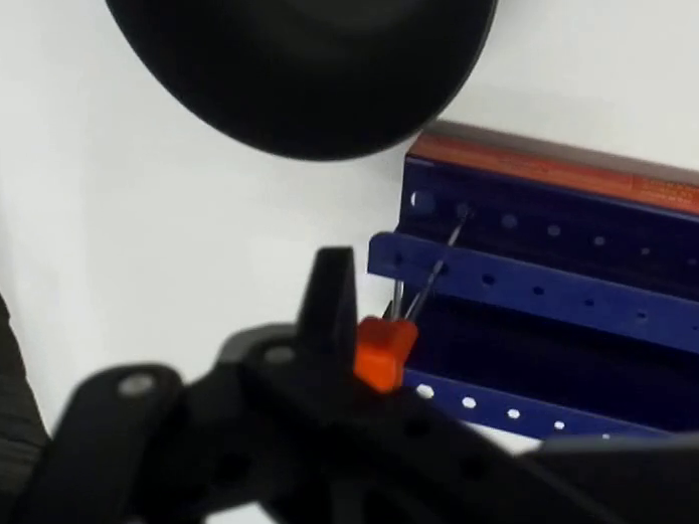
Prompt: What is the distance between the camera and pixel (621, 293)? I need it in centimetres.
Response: The depth is 30.3 cm.

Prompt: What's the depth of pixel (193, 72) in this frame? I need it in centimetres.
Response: Pixel (193, 72) sits about 35.3 cm away.

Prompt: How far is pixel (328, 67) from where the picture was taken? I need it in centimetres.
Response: It's roughly 36.5 cm from the lens.

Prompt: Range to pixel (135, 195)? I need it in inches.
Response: The depth is 18.8 in.

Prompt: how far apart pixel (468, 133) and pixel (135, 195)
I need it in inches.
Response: Somewhere around 8.6 in.

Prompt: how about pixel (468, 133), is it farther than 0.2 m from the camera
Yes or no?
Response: Yes

